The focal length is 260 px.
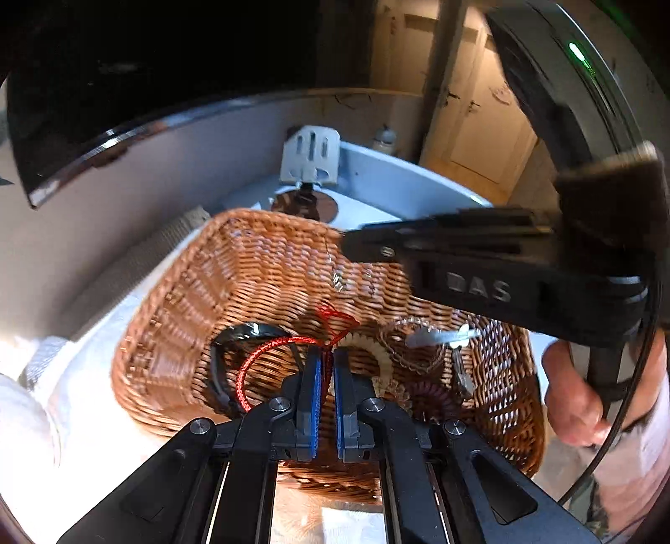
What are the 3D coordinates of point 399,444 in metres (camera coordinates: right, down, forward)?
(0.020, 0.045, 0.062)

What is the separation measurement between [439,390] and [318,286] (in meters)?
0.14

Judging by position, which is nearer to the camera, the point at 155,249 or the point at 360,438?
the point at 360,438

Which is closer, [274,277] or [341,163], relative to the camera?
[274,277]

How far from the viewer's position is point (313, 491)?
94 mm

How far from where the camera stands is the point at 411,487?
46 mm

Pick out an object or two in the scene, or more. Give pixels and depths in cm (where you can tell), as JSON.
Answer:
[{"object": "black watch", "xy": [235, 339], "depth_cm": 14.7}, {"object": "red cord bracelet", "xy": [268, 347]}, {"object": "wicker basket", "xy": [260, 268], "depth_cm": 23.7}]

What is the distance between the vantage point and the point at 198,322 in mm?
188

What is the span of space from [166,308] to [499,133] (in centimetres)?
366.0

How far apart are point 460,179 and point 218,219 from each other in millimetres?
3211

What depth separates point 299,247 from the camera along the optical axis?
0.22 meters

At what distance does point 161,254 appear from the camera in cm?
23.8

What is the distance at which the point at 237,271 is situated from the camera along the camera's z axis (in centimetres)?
23.0

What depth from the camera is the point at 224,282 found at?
217 millimetres

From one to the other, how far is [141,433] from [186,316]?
10.6cm

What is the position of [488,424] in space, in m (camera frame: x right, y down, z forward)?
(0.129, 0.113, 0.159)

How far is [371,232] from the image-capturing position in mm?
132

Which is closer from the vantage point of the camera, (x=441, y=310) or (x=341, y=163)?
(x=441, y=310)
